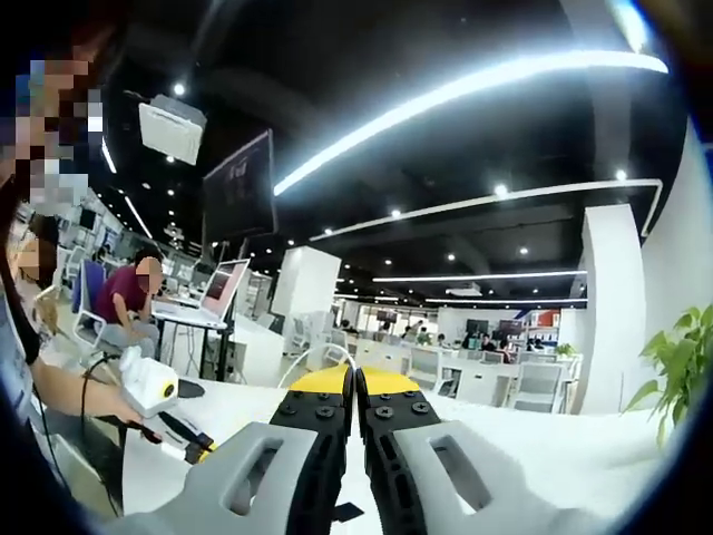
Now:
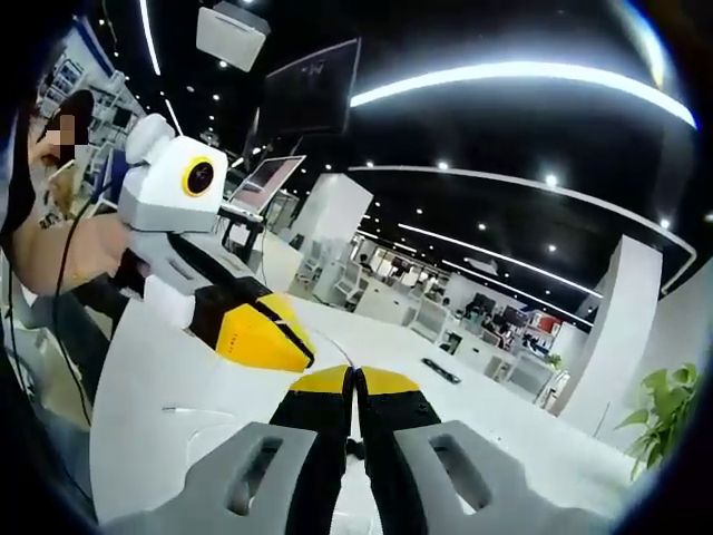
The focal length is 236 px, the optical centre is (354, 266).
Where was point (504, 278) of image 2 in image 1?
[489, 295]
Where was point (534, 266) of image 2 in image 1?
[514, 274]
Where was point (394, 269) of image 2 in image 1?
[381, 323]
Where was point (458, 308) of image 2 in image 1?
[455, 339]
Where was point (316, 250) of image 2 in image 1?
[299, 326]
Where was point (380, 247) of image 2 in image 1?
[363, 305]
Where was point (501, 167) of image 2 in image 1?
[451, 195]
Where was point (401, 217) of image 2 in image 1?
[373, 272]
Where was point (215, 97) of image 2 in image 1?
[170, 192]
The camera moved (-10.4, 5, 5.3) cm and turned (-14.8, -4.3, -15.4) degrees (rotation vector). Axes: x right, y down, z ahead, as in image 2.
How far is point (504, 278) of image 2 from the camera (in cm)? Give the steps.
Same point in image 1: (489, 295)
Lens distortion: too large to triangulate
Depth ≈ 459.7 cm
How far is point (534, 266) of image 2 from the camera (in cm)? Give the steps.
Same point in image 1: (514, 274)
Lens distortion: too large to triangulate
Depth ≈ 383.3 cm
